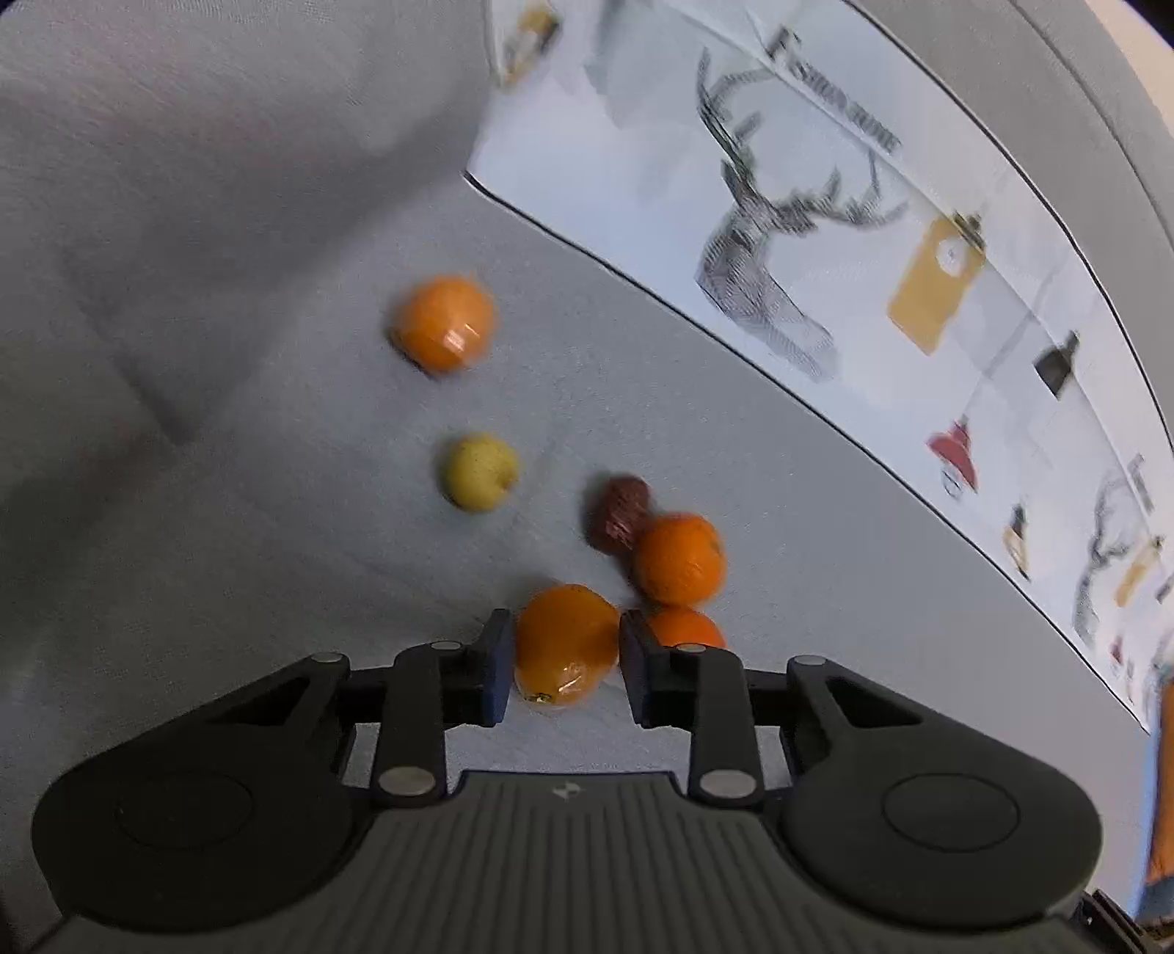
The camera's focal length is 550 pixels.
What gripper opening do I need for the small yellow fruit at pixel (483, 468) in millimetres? 24
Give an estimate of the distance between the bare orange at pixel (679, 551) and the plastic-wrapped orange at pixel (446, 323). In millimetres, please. 121
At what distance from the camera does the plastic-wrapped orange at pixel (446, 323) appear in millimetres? 194
